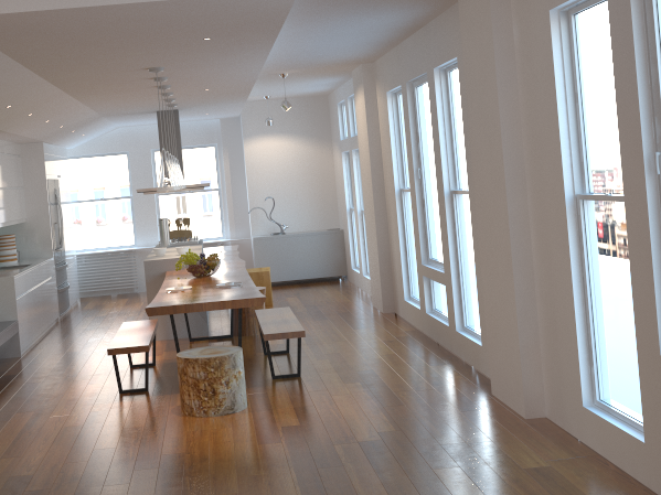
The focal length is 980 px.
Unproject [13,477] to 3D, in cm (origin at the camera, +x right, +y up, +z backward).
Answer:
(-180, -131, -551)

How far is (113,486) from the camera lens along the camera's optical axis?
523cm

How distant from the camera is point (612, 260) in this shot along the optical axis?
5024 mm

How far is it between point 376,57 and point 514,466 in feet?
19.1

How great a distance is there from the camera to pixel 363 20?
743 centimetres

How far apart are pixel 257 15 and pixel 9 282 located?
16.7 ft

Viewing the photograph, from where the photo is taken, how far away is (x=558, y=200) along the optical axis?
5.45m

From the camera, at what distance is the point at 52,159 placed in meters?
12.6

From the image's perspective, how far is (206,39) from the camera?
20.9 ft

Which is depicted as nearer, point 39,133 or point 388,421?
point 388,421

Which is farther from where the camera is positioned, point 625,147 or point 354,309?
point 354,309

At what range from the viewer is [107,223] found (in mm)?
14755

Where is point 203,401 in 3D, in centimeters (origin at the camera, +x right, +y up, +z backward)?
(-86, -104, -662)

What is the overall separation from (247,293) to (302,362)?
1116 mm

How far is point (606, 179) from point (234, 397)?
2932 mm

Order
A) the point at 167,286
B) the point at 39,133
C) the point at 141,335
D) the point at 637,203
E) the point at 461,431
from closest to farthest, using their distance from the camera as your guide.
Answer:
the point at 637,203 → the point at 461,431 → the point at 141,335 → the point at 167,286 → the point at 39,133

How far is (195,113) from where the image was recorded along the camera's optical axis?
1299 cm

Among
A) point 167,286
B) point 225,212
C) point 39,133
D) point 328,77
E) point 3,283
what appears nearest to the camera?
point 167,286

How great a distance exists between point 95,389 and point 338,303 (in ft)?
14.7

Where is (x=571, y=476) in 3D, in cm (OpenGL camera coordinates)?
(116, -111, -494)

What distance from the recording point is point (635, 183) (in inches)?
177

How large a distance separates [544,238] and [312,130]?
8947 mm

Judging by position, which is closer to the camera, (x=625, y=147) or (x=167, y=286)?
(x=625, y=147)
